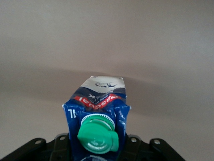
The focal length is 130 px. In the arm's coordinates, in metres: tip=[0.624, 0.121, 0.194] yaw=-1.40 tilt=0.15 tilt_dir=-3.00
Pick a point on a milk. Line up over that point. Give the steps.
Milk: pixel (99, 107)
Spot straight below the gripper: (103, 84)
Gap right in the image ≈ 0.003 m
Gap up in the image ≈ 0.046 m (measured parallel to the ground, though from here the point appears below the landing spot)
Image right, in the arm's axes = (cos(yaw), sin(yaw)) = (cos(-1.40), sin(-1.40)) = (0.170, -0.985)
Image up, in the arm's axes = (-sin(yaw), cos(yaw)) = (0.985, 0.170)
Move = gap right × image right + gap up × image up = 0.003 × (0.170, -0.985) + 0.046 × (0.985, 0.170) = (0.046, 0.005) m
New position = tip + move = (0.624, 0.121) + (0.046, 0.005) = (0.670, 0.126) m
Distance to move = √(0.046² + 0.005²) = 0.046 m
Lined up before the move (within 0.02 m)? 0.046 ≥ 0.02, so no
